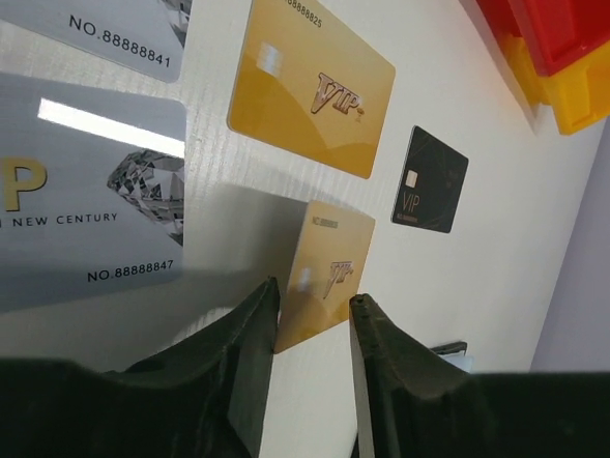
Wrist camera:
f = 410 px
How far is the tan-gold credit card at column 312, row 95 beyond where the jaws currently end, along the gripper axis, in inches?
2.5 in.
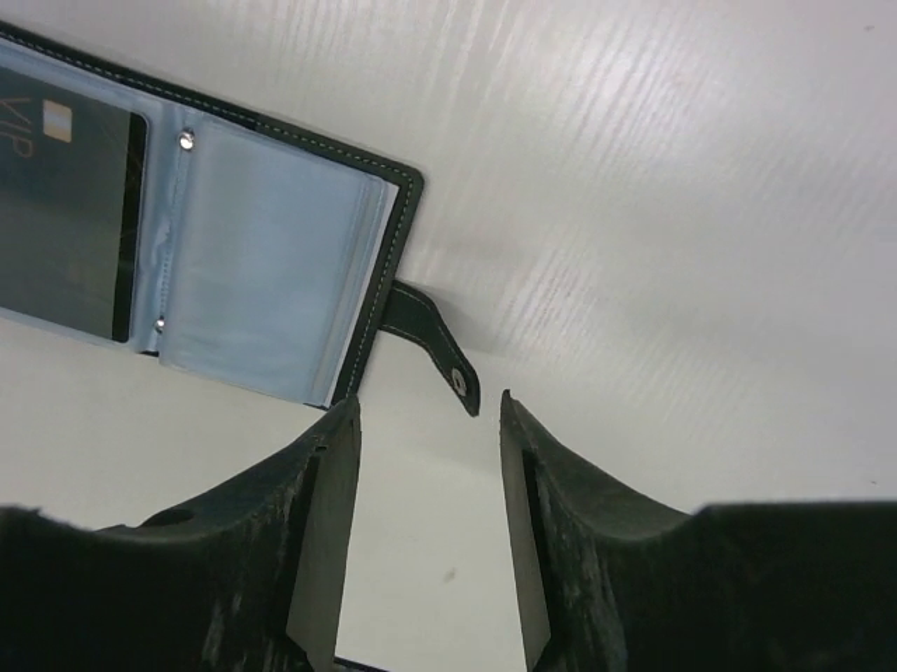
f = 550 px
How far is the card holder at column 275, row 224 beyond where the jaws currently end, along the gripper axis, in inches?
2.8 in.
